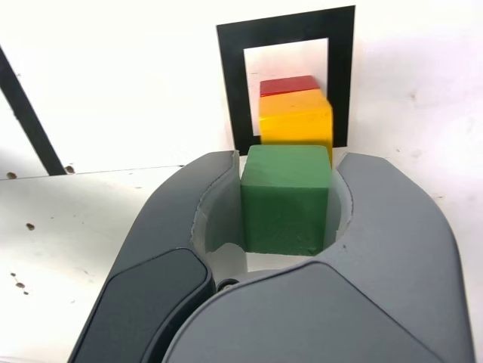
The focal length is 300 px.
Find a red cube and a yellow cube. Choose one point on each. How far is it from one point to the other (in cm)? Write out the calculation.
Red cube: pixel (288, 85), depth: about 20.9 cm
Yellow cube: pixel (296, 119), depth: about 16.1 cm
Difference in the image plane: about 3.5 cm
Depth difference = 20.9 - 16.1 = 4.8 cm
Distance = sqrt(difference in the image plane^2 + depth difference^2) = sqrt(3.5^2 + 4.8^2) = 5.9 cm
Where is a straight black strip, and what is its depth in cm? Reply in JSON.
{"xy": [27, 115], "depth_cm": 25.9}
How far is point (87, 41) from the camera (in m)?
0.22
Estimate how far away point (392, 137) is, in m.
0.25
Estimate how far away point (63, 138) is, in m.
0.27
